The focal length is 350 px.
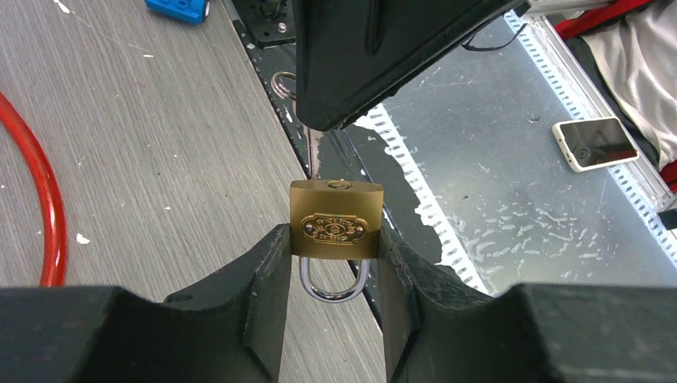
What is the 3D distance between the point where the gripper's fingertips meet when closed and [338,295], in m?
0.03

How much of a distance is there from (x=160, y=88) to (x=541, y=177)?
1.562 ft

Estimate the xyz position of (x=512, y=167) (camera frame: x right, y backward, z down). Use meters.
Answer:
(0.231, -0.456, -0.034)

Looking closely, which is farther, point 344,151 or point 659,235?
point 659,235

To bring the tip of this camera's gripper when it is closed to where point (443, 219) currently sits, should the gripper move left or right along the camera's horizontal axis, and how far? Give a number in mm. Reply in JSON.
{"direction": "right", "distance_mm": 120}

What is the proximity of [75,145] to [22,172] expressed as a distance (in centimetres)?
4.0

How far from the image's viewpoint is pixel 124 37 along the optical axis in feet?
1.09

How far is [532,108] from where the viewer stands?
0.52 m

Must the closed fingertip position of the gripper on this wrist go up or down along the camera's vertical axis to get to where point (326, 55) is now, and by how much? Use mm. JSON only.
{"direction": "up", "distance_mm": 59}

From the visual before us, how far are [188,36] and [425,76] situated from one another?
29.4 cm

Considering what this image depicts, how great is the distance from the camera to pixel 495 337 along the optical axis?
40mm

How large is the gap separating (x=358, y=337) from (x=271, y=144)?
201 millimetres

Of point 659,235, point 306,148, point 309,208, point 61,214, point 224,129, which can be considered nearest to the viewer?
point 309,208

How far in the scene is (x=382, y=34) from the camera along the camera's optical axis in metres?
0.09

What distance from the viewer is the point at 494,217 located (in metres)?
0.41

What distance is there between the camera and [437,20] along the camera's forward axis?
3.21 inches

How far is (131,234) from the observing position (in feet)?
0.90

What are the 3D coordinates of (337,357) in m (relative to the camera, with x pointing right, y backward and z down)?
(-0.001, -0.293, 0.140)

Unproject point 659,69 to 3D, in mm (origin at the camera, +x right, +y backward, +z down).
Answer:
(687, -734, -265)

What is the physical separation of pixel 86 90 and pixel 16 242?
5.46 inches

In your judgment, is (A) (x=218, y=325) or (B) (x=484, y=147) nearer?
(A) (x=218, y=325)

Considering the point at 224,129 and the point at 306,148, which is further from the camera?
the point at 306,148

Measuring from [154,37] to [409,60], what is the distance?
0.35 m

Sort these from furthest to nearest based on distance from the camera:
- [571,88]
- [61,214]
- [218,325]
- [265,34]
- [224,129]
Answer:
[571,88], [265,34], [224,129], [61,214], [218,325]

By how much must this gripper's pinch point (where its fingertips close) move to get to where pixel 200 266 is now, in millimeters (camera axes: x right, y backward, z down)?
(-110, -133, 42)

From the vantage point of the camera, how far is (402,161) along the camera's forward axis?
0.39 metres

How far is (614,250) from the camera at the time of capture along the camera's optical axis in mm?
466
